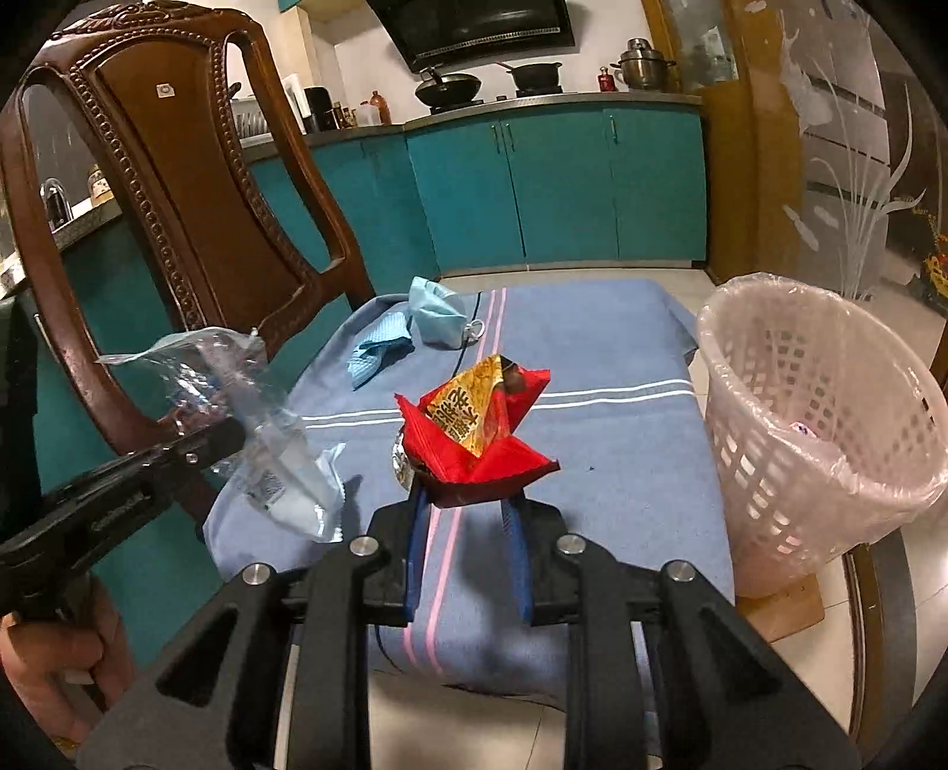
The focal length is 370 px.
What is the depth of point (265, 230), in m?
0.342
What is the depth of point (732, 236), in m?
1.023
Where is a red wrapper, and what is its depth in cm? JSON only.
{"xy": [455, 477], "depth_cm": 9.7}
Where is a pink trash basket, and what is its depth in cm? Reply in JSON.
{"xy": [781, 388], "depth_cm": 31.6}
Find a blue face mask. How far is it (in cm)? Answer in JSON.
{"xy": [439, 314], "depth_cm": 37.0}
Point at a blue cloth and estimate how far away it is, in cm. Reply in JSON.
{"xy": [390, 335], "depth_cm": 38.9}
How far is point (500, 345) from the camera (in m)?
0.372
